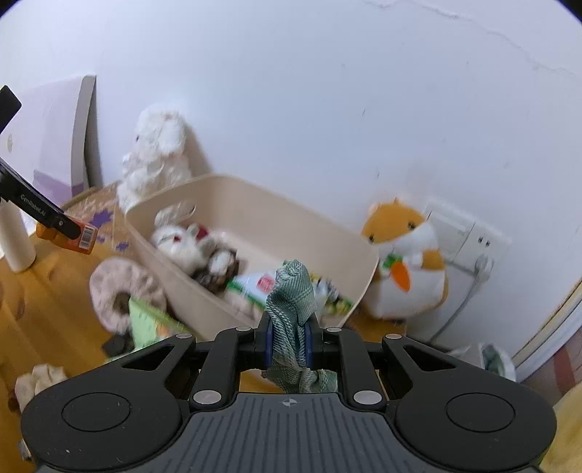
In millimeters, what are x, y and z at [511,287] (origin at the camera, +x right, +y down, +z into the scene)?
(408, 59, 372)

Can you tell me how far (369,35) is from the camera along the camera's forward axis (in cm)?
26.8

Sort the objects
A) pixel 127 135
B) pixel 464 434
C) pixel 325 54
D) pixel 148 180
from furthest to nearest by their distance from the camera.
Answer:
pixel 127 135, pixel 148 180, pixel 325 54, pixel 464 434

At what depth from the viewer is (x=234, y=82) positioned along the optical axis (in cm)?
37.4

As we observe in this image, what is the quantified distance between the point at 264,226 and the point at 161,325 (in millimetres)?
236

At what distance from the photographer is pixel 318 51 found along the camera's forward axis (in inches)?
12.04

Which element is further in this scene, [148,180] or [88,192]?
[88,192]

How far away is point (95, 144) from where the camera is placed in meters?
0.57

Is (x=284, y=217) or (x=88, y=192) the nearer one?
(x=284, y=217)

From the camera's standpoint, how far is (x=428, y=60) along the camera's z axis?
0.26 m

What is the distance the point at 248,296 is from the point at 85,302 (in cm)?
26.5

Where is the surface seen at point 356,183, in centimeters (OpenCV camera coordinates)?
(10.5, -11.0, 39.9)

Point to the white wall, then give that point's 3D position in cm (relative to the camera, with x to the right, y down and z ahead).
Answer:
(327, 108), at (5.7, -21.3, 35.2)

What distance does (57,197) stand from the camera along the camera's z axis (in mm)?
570

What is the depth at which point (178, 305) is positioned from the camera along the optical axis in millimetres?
291

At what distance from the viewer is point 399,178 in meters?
0.37

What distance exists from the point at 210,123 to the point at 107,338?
15.13 inches

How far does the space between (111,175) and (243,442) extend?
77.7 cm
